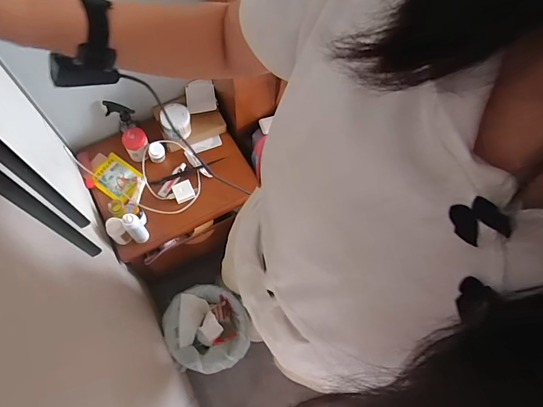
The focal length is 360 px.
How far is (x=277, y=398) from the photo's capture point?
1.406 m

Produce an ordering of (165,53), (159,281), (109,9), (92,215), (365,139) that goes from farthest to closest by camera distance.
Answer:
(159,281) > (92,215) > (165,53) > (109,9) > (365,139)

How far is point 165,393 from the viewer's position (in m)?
0.808

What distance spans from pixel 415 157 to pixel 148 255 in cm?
95.8

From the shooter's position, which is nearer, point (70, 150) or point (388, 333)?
point (388, 333)

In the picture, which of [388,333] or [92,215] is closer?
[388,333]

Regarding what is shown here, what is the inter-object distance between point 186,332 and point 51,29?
103.9 centimetres

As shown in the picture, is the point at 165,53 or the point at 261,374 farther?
the point at 261,374

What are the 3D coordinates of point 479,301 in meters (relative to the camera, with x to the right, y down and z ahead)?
(0.100, 0.047, 0.186)

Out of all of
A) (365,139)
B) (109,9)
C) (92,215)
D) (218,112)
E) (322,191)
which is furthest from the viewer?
(218,112)

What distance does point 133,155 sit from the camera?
105.0cm

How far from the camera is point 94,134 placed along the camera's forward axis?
105.0 cm

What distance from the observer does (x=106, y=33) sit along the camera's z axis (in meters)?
0.329

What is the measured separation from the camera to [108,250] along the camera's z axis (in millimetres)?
955

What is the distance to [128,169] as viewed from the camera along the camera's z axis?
105.8 cm

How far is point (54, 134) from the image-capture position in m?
0.945

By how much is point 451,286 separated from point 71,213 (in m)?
0.669

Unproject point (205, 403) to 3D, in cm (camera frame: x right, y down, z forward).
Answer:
(-25.1, 75.8, 135.3)

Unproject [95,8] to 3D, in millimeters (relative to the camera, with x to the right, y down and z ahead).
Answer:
(-163, -180, 319)

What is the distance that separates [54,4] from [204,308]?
1073mm

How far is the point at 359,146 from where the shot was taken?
0.688 ft

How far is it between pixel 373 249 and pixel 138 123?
102.9cm

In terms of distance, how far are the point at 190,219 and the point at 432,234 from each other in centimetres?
89.6
